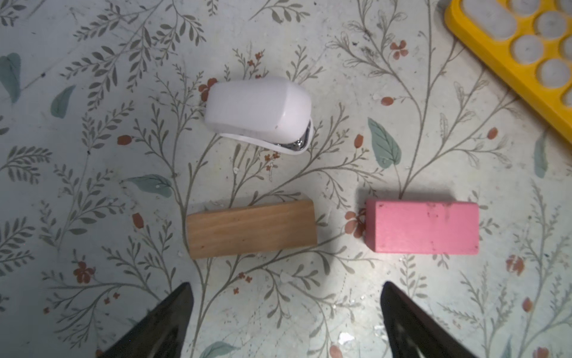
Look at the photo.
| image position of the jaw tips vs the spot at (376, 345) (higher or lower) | higher |
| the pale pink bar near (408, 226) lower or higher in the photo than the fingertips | higher |
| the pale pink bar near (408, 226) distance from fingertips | 7.9 cm |
